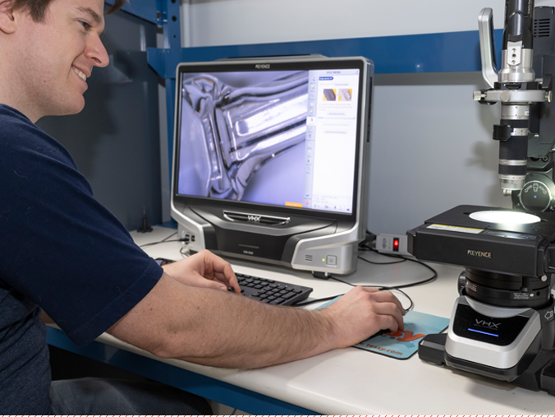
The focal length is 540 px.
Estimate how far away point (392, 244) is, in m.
1.441
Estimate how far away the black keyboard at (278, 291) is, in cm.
110.1
